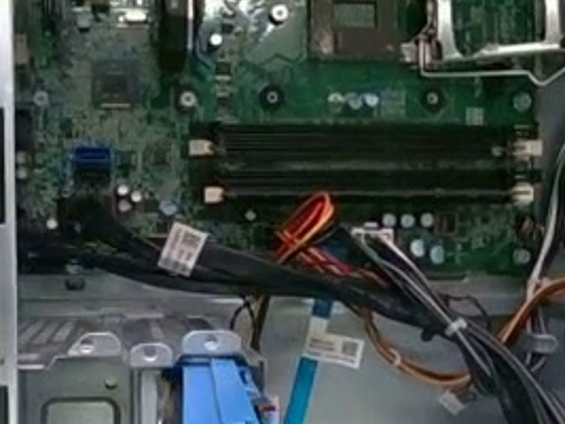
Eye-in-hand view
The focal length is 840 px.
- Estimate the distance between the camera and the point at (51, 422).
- I'd say 37.9 cm.
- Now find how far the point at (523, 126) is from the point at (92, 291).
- That's roughly 21.4 cm.
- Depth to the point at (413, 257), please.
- Close to 39.8 cm.
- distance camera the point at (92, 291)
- It's 38.2 cm away.
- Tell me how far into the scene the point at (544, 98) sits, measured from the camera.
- Estimated at 42.7 cm.
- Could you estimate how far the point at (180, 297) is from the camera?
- Looks like 38.5 cm.
